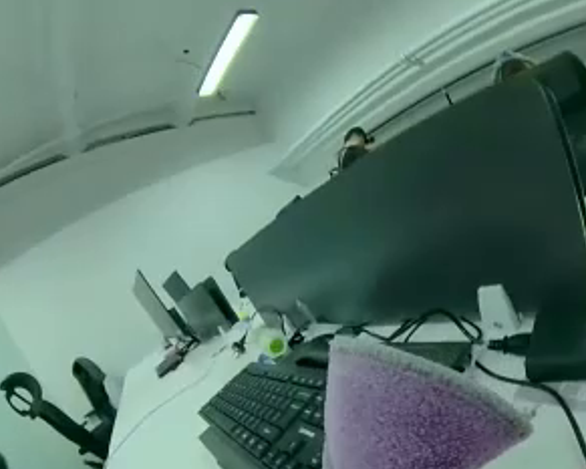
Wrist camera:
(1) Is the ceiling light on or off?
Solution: It's on.
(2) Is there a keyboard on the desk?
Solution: Yes, a black keyboard is on the desk.
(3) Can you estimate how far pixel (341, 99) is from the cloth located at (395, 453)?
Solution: 4.14m.
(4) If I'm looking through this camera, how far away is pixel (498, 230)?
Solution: 0.27m.
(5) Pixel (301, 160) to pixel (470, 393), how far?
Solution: 4.76m.
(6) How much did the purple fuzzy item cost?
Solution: Can't tell from the photo.
